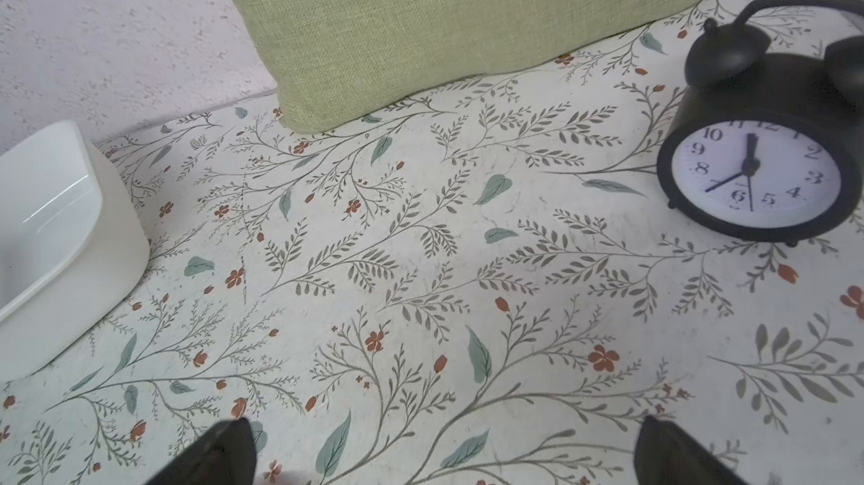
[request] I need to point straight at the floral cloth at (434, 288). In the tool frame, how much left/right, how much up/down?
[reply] 0.8 cm left; 8.3 cm down
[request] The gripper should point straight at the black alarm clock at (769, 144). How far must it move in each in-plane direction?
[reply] 15.4 cm right; 2.5 cm up
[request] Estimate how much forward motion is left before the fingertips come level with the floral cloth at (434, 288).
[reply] 16.8 cm
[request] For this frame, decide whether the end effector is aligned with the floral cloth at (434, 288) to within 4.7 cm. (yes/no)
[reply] no
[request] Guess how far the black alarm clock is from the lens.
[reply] 19.9 cm
